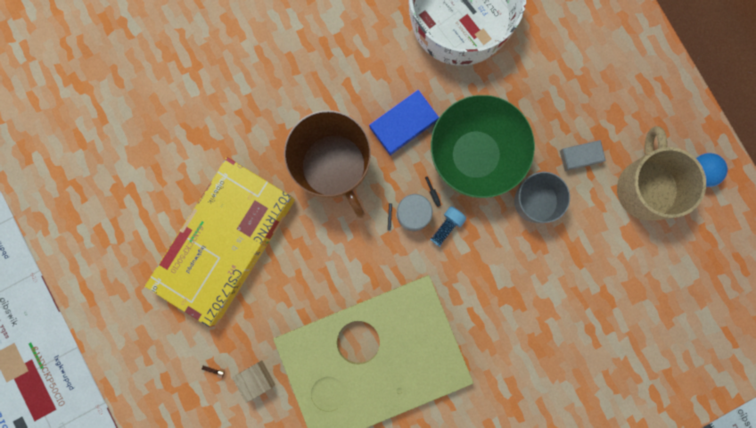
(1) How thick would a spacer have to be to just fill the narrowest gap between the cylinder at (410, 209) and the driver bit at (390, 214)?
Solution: approximately 0.2 inches
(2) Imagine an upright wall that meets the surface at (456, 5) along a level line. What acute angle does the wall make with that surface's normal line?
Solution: approximately 0°
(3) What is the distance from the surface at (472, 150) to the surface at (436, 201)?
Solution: approximately 3.0 inches
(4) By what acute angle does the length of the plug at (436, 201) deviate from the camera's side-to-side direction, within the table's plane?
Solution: approximately 67°
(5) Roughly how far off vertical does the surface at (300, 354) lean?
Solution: approximately 90°
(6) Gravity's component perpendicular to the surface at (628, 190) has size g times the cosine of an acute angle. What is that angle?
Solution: approximately 89°
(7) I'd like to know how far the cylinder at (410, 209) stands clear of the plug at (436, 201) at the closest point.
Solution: approximately 0.3 inches
